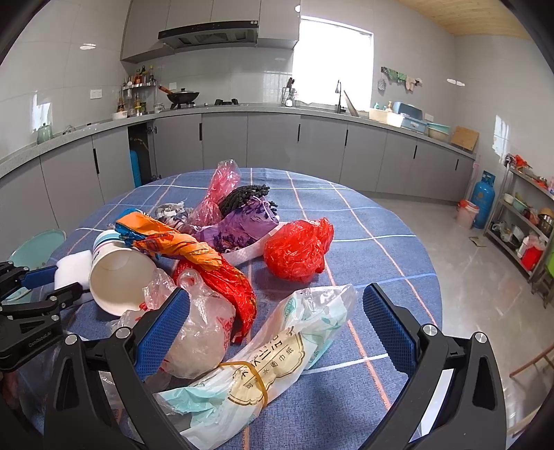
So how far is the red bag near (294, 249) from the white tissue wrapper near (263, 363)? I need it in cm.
11.2 cm
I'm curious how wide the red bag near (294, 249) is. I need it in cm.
6.3 cm
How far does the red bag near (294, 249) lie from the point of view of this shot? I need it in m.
0.194 m
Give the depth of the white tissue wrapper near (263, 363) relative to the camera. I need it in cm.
9.9 cm
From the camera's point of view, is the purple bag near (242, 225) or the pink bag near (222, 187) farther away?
The pink bag
